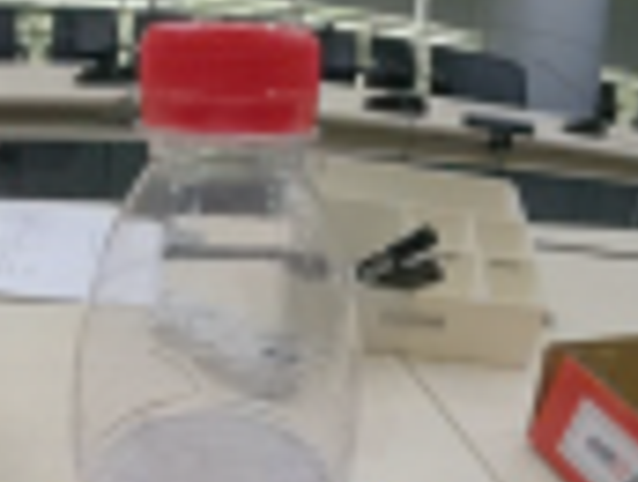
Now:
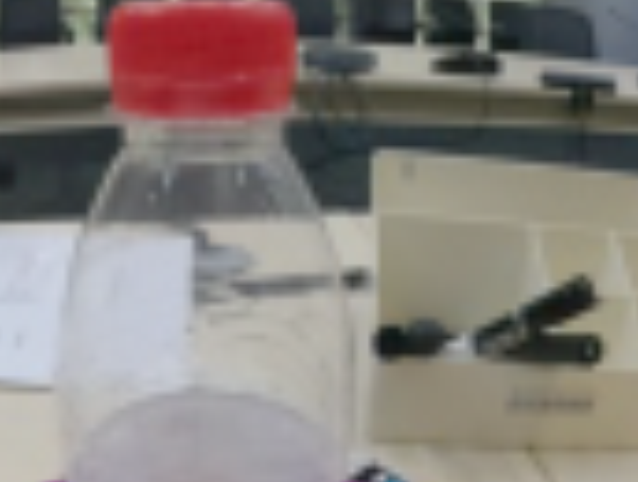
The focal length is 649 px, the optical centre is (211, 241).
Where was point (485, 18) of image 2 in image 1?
[425, 63]
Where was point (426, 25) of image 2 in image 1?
[367, 68]
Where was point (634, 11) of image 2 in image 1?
[567, 62]
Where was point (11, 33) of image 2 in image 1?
out of view
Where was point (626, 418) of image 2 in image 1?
[472, 337]
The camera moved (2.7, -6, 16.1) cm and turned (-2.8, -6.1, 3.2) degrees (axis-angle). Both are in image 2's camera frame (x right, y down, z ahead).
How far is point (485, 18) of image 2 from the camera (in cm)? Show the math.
Match in image 1: (425, 63)
Lens distortion: too large to triangulate
Depth ≈ 530.9 cm
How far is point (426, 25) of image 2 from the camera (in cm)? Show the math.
Match in image 1: (367, 68)
Lens distortion: too large to triangulate
Depth ≈ 514.7 cm
